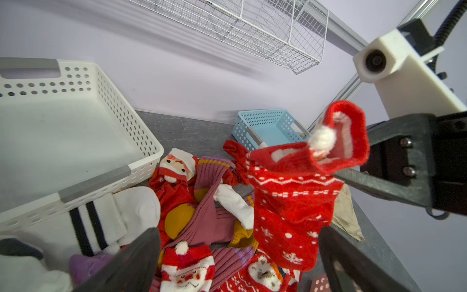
How far should you strafe to line up with the white basket at column 80, row 148 in inches? Answer in JSON. Use signs: + is left. Answer: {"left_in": 11.9}
Is the separation between the Santa sock at column 188, row 269 and the tool tip below 20 inches? Answer in JSON. Answer: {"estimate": true}
How far must you still advance to be level with the white basket at column 80, row 148 in inches? Answer in JSON. Answer: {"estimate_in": 8.6}
